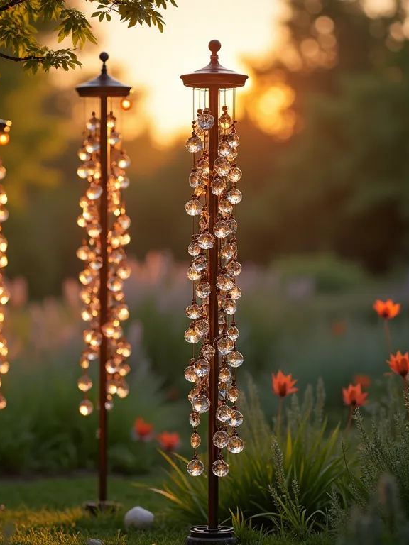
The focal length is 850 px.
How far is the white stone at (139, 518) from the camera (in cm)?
473.8
